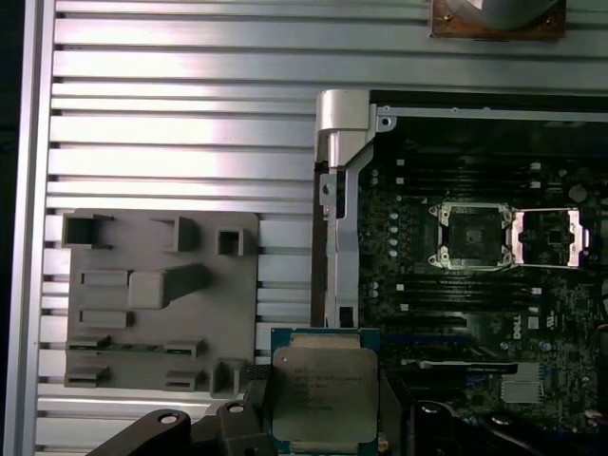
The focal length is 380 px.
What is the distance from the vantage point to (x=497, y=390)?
0.412 meters

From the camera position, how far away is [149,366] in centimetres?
43.2

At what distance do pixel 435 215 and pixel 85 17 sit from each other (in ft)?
1.580

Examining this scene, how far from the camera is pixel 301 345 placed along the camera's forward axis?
0.503 feet

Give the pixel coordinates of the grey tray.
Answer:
[162, 314]

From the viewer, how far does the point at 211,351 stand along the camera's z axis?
432 millimetres

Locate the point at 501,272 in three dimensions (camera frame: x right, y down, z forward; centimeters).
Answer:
(22.1, 4.5, 41.5)

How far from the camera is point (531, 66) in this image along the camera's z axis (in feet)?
1.461

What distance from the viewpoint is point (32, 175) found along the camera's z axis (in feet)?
1.472

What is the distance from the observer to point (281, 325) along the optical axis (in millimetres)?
438

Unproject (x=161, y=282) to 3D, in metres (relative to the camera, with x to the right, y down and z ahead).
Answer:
(-0.111, 0.040, 0.297)

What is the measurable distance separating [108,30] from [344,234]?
40.1 cm

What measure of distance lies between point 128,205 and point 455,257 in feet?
1.252

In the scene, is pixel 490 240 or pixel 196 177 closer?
pixel 490 240

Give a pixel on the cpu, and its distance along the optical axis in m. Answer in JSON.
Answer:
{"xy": [323, 391], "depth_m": 0.150}

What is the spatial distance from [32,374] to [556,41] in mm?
738

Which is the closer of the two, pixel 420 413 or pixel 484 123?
pixel 420 413

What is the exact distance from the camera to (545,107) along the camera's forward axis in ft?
0.891

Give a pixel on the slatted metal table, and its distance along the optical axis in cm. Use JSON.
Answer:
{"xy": [181, 142], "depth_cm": 44.8}

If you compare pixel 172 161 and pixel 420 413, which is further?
pixel 172 161
